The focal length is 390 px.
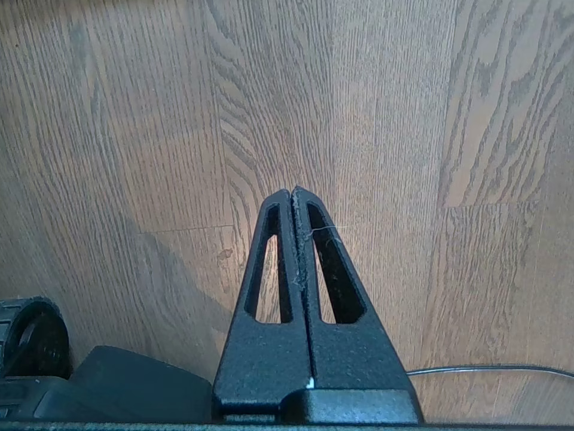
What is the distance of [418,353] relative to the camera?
1.842 ft

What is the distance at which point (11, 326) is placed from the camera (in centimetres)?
40.8

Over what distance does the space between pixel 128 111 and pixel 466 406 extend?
25.18 inches

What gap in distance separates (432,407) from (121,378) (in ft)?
1.52

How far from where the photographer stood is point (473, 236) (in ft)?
1.61

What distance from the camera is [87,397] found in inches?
14.56

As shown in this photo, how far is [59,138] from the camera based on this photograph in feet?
1.37

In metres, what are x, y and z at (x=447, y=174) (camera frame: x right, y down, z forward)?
(0.184, -0.047, 0.458)

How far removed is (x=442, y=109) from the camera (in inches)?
16.88

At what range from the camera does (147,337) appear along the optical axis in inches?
21.02

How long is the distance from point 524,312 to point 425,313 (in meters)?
0.14

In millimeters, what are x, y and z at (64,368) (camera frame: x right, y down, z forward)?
(-308, 211, 506)

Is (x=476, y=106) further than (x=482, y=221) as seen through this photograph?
No

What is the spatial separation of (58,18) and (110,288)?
32.2 cm

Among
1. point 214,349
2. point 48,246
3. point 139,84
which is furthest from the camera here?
point 214,349

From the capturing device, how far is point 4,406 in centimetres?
32.8

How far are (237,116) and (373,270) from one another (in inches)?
10.14

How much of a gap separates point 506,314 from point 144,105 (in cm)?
53.7

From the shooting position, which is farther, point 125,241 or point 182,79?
point 125,241

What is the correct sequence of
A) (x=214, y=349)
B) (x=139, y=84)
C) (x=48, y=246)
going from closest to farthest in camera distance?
(x=139, y=84) → (x=48, y=246) → (x=214, y=349)

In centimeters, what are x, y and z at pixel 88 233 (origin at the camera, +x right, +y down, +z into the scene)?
(-25.0, 2.2, 46.6)

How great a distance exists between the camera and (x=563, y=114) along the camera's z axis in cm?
44.3

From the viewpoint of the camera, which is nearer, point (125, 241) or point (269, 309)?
point (125, 241)
